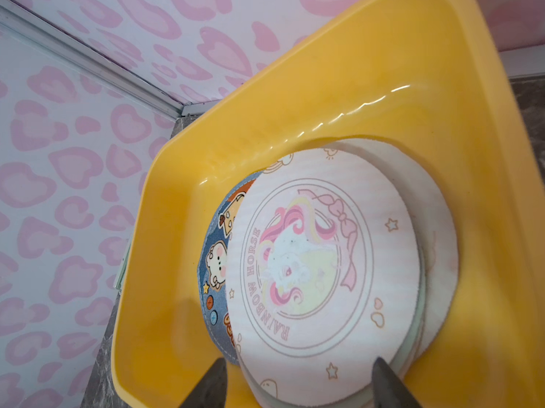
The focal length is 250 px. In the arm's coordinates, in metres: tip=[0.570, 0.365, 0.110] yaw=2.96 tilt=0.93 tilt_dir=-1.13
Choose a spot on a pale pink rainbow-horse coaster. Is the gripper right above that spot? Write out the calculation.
Pale pink rainbow-horse coaster: pixel (324, 274)
Spot straight below the gripper: (371, 317)
Error right in the image ≈ -0.033 m
Error up in the image ≈ 0.024 m
Image right, in the arm's axes = (cos(yaw), sin(yaw)) = (cos(2.96), sin(2.96)) = (-0.984, 0.181)
Image up, in the arm's axes = (-sin(yaw), cos(yaw)) = (-0.181, -0.984)
Move = error right × image right + error up × image up = -0.033 × (-0.984, 0.181) + 0.024 × (-0.181, -0.984) = (0.028, -0.030) m
New position = tip + move = (0.570, 0.365) + (0.028, -0.030) = (0.598, 0.335) m
Length of the move = √(0.028² + (-0.030)²) = 0.041 m
Lined up (within 0.02 m)? 0.041 ≥ 0.02, so no
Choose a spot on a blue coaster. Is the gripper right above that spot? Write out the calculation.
Blue coaster: pixel (215, 258)
Spot straight below the gripper: (371, 317)
Error right in the image ≈ -0.186 m
Error up in the image ≈ 0.038 m
Image right, in the arm's axes = (cos(yaw), sin(yaw)) = (cos(2.96), sin(2.96)) = (-0.984, 0.181)
Image up, in the arm's axes = (-sin(yaw), cos(yaw)) = (-0.181, -0.984)
Move = error right × image right + error up × image up = -0.186 × (-0.984, 0.181) + 0.038 × (-0.181, -0.984) = (0.176, -0.071) m
New position = tip + move = (0.570, 0.365) + (0.176, -0.071) = (0.746, 0.294) m
Length of the move = √(0.176² + (-0.071)²) = 0.190 m
Lined up (within 0.02 m)? 0.190 ≥ 0.02, so no
